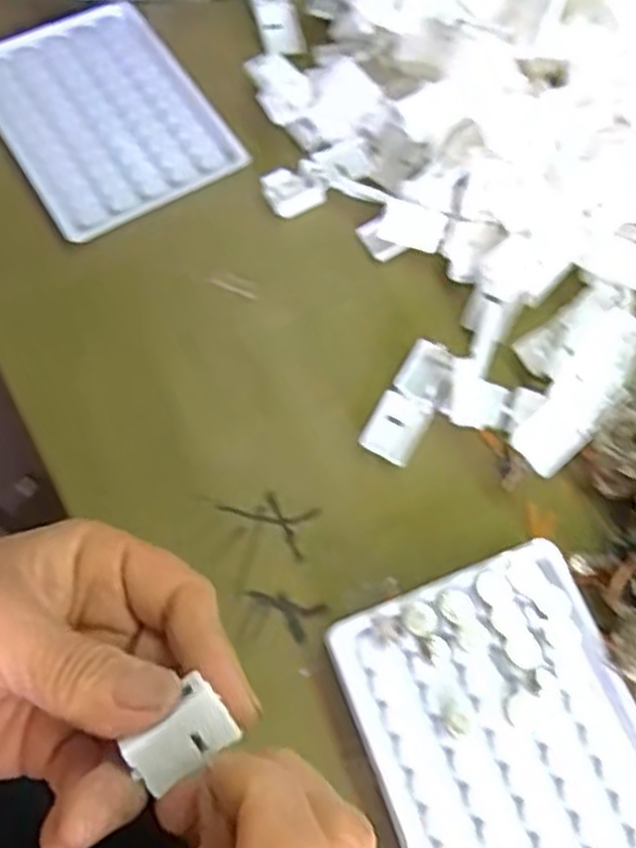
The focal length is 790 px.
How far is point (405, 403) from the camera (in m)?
0.333
